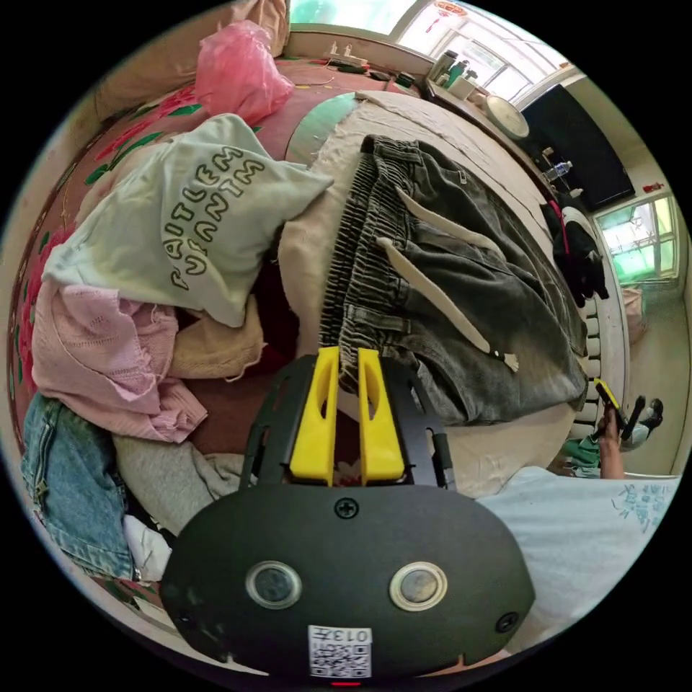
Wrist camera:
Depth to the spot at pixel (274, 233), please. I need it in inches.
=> 8.7in.
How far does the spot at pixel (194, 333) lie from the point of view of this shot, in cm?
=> 24.3cm.
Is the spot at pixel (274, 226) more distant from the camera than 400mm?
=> No.
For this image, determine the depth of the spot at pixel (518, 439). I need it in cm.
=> 33.0cm.
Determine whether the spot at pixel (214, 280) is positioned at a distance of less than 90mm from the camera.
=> No.
